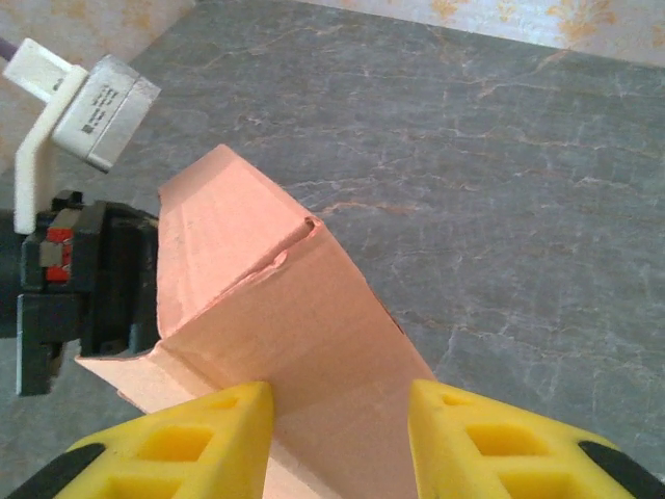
Q1. distance camera point (x=127, y=274)
(in inches) Roughly is fine.
A1. approximately 7 inches

Q2. Find the distance between point (x=74, y=56) and the camera. (in inches) Roughly is fine.
A2. approximately 23 inches

Q3. How long would a straight line from point (x=394, y=361) to point (x=74, y=56) be in inches? Roughly is fine.
A3. approximately 27 inches

Q4. So how far away from us is point (x=394, y=361) in this picture in inches? Roughly is fine.
A4. approximately 4 inches

